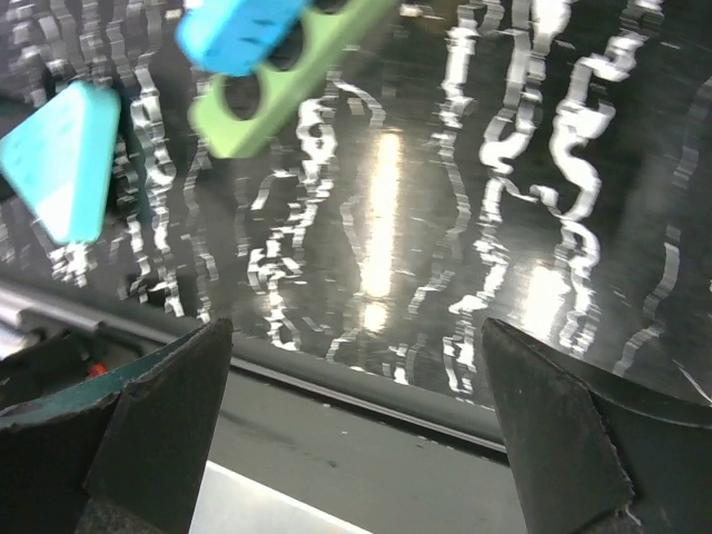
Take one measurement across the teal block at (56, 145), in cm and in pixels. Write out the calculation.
Real size ≈ 12.5 cm
Opposite edges: (45, 228), (65, 89)
Apparent size = √((65 - 45)² + (228 - 89)²) = 140 px
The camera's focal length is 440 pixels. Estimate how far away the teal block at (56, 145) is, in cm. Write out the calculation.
Depth = focal length · real size / apparent size = 440 · 12.5 / 140 = 39.3 cm
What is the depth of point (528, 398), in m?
0.11
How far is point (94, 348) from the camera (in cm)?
48.0
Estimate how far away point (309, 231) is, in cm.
33.4
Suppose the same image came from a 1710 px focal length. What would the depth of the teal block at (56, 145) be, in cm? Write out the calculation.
Depth = focal length · real size / apparent size = 1710 · 12.5 / 140 = 152.7 cm
